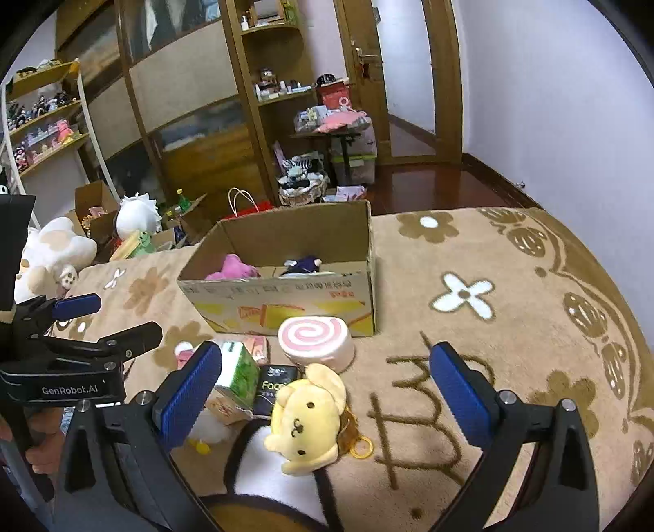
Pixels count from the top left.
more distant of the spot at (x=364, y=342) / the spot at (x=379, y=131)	the spot at (x=379, y=131)
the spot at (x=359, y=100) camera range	1.519 meters
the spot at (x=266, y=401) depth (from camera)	0.241 meters
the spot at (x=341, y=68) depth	1.345 meters
